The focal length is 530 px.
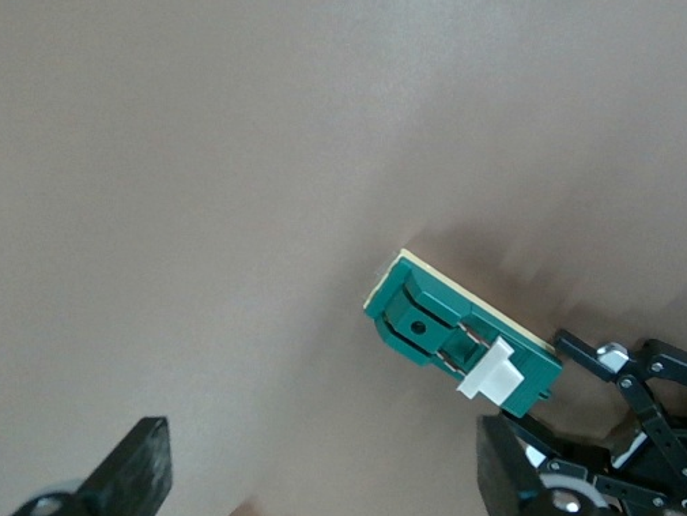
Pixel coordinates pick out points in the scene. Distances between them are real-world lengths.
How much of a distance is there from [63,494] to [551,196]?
11.03 inches

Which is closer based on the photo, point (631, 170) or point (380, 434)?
point (631, 170)

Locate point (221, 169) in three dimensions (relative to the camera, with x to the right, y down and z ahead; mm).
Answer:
(-80, -58, 343)

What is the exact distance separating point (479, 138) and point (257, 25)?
0.490ft

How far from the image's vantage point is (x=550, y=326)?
0.330 m

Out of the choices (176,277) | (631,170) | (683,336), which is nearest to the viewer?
(631,170)

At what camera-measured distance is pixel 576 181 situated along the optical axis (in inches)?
11.92

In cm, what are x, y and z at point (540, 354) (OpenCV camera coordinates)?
(11.7, 5.7, 30.9)

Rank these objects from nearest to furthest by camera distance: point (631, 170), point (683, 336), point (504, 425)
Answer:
1. point (504, 425)
2. point (631, 170)
3. point (683, 336)

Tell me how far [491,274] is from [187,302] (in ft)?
0.689

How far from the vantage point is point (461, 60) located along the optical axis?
29.7 cm

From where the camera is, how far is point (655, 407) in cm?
29.2

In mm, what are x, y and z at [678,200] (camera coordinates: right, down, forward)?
(193, -33, 295)

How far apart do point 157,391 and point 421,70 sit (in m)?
0.298

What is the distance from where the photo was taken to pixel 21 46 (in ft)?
1.138

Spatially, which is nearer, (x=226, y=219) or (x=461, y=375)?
(x=461, y=375)

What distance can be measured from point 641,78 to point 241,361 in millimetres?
310

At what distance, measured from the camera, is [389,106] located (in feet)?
1.023

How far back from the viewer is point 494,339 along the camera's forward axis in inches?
12.07

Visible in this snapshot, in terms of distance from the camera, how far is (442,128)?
309mm

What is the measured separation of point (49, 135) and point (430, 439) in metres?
0.336

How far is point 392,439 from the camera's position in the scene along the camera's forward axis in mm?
376

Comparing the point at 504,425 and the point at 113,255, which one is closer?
the point at 504,425
